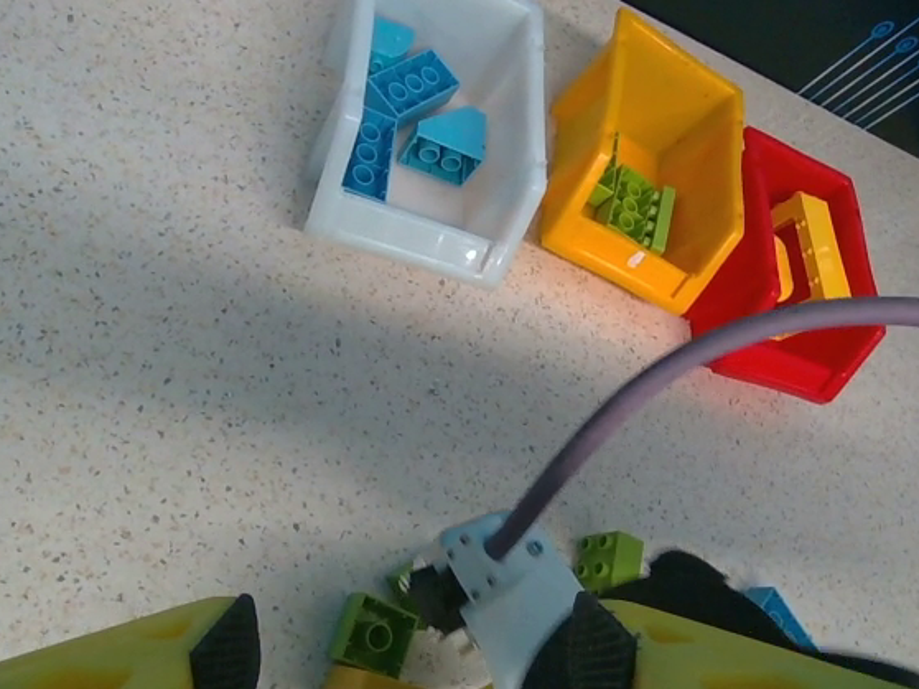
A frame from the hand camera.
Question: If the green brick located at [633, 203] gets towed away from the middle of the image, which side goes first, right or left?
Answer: right

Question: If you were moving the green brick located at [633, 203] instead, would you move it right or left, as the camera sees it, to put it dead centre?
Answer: left

